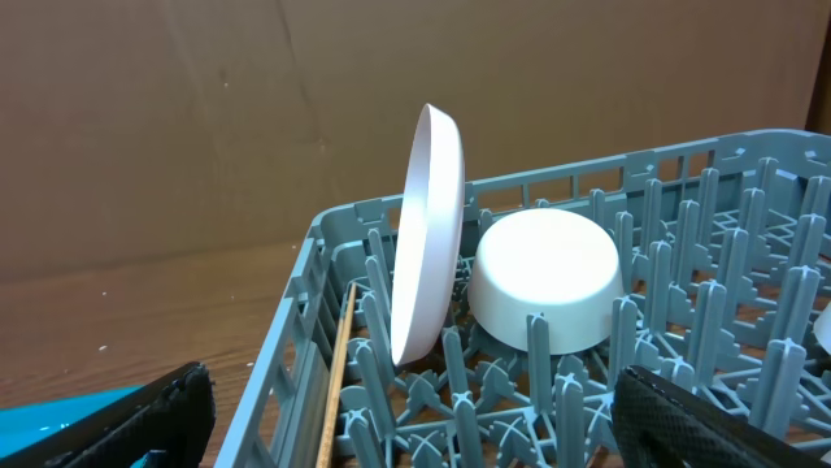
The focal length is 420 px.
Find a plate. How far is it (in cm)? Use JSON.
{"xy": [429, 228], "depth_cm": 21.8}
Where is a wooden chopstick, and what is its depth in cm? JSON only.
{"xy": [340, 371], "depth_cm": 32.7}
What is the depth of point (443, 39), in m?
0.534
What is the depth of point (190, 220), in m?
0.653
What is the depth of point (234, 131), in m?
0.589
